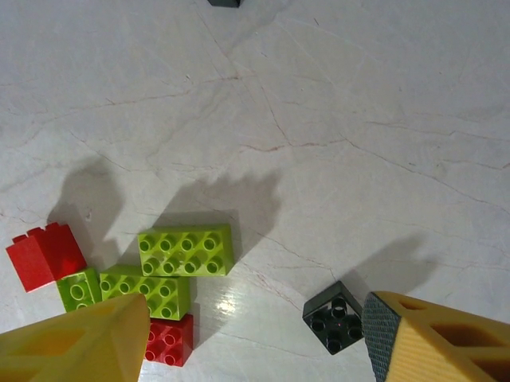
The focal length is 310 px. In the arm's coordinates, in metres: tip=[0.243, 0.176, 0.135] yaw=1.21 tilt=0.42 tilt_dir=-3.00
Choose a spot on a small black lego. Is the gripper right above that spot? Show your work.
Small black lego: at (331, 313)
Spot straight below the gripper: (293, 226)
Offset right in the picture ≈ 0.025 m
Offset up in the picture ≈ -0.050 m
Picture right, in the arm's axes = (cos(yaw), sin(yaw)) = (cos(1.21), sin(1.21)) = (0.353, 0.936)
Picture up, in the arm's axes = (-sin(yaw), cos(yaw)) = (-0.936, 0.353)
Move = offset right · picture right + offset up · picture up = 0.025 · (0.353, 0.936) + (-0.050) · (-0.936, 0.353) = (0.056, 0.006) m
Target = tip + move = (0.243, 0.176) + (0.056, 0.006) = (0.299, 0.182) m
Length of the move = √(0.056² + 0.006²) = 0.056 m
Lined up (within 0.02 m)? 0.056 ≥ 0.02, so no
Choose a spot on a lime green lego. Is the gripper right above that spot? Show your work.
Lime green lego: at (167, 294)
Spot straight below the gripper: (293, 226)
Offset right in the picture ≈ -0.087 m
Offset up in the picture ≈ -0.048 m
Picture right, in the arm's axes = (cos(yaw), sin(yaw)) = (cos(1.21), sin(1.21)) = (0.353, 0.936)
Picture up, in the arm's axes = (-sin(yaw), cos(yaw)) = (-0.936, 0.353)
Move = offset right · picture right + offset up · picture up = -0.087 · (0.353, 0.936) + (-0.048) · (-0.936, 0.353) = (0.014, -0.098) m
Target = tip + move = (0.243, 0.176) + (0.014, -0.098) = (0.257, 0.078) m
Length of the move = √(0.014² + (-0.098)²) = 0.099 m
Lined up (within 0.02 m)? 0.099 ≥ 0.02, so no
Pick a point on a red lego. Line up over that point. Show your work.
Red lego: at (46, 255)
Spot straight below the gripper: (293, 226)
Offset right in the picture ≈ -0.179 m
Offset up in the picture ≈ -0.022 m
Picture right, in the arm's axes = (cos(yaw), sin(yaw)) = (cos(1.21), sin(1.21)) = (0.353, 0.936)
Picture up, in the arm's axes = (-sin(yaw), cos(yaw)) = (-0.936, 0.353)
Move = offset right · picture right + offset up · picture up = -0.179 · (0.353, 0.936) + (-0.022) · (-0.936, 0.353) = (-0.043, -0.175) m
Target = tip + move = (0.243, 0.176) + (-0.043, -0.175) = (0.200, 0.001) m
Length of the move = √((-0.043)² + (-0.175)²) = 0.180 m
Already lined up (within 0.02 m)? 0.180 ≥ 0.02, so no
